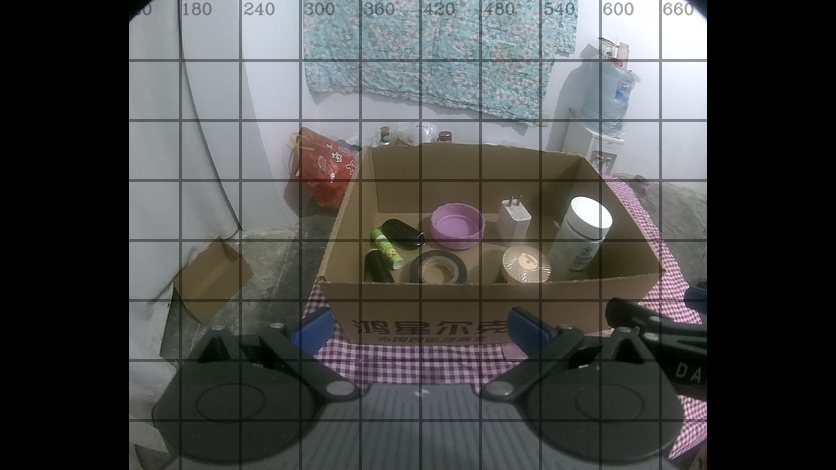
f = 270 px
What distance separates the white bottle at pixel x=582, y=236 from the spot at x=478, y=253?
17.4cm.
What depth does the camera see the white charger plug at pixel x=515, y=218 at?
41.0cm.
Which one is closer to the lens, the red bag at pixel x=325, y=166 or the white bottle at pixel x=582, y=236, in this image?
The white bottle.
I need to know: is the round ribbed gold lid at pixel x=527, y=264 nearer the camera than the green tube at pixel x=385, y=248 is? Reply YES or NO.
YES.
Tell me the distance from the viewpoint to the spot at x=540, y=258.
35.7cm.
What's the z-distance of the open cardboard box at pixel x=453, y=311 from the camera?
24.8cm.
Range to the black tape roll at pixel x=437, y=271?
40.2cm.
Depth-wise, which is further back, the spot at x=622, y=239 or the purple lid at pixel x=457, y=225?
The purple lid at pixel x=457, y=225.
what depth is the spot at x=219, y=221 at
100.4cm.
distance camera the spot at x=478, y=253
43.2cm.
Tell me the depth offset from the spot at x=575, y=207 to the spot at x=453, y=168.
12.4cm.
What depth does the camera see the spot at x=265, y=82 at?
79.3cm.
